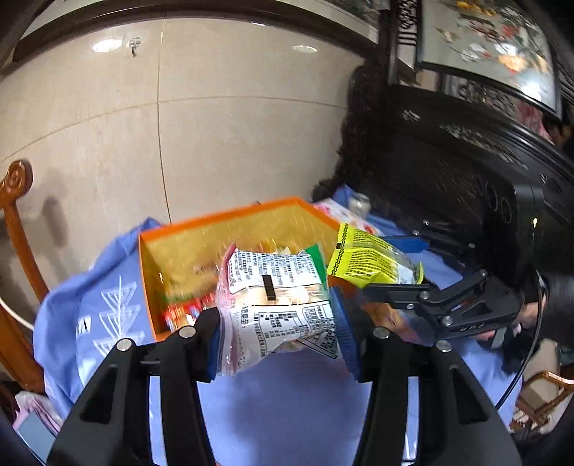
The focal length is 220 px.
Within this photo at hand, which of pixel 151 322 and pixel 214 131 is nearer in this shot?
pixel 151 322

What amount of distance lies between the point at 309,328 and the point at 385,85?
68.0cm

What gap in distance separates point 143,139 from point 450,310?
0.523 metres

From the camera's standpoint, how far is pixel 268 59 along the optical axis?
0.389 meters

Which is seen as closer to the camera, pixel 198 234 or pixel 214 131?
pixel 198 234

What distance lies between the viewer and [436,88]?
734mm

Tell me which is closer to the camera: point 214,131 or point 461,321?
point 461,321

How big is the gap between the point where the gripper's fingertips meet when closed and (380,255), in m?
0.093

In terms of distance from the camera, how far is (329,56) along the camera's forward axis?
1.493ft

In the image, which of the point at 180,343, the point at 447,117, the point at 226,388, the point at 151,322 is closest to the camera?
the point at 180,343

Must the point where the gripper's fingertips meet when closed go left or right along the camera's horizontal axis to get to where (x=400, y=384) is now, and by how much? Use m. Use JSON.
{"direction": "right", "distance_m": 0.036}

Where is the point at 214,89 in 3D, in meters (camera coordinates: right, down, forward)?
(-0.145, -0.308, 0.374)

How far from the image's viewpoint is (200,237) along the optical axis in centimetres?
39.2

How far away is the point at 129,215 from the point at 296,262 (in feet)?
1.499

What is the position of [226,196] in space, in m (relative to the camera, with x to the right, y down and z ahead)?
(-0.143, -0.098, 0.530)

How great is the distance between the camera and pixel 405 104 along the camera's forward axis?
18.25 inches

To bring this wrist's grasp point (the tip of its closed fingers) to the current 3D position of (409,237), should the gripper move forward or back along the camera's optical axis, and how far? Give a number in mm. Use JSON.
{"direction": "forward", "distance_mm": 64}

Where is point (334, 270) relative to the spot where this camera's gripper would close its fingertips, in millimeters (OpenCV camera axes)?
(39, -9, 34)

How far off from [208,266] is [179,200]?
0.182m

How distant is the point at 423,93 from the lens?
16.07 inches

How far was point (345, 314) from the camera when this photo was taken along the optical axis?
9.3 centimetres

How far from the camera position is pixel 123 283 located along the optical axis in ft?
1.192

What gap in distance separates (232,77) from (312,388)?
58.6 centimetres

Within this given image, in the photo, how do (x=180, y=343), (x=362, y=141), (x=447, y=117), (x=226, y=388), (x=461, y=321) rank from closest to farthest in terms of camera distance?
(x=180, y=343) → (x=461, y=321) → (x=226, y=388) → (x=447, y=117) → (x=362, y=141)

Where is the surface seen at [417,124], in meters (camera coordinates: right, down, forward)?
(0.361, -0.301, 0.459)

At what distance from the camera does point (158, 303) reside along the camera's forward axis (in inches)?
10.42

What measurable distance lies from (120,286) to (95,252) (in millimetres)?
136
